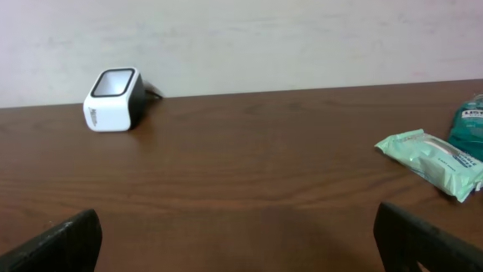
Operator: I need to center on the soft blue-green packet near (444, 165). Shift left or right?
Robot: Right
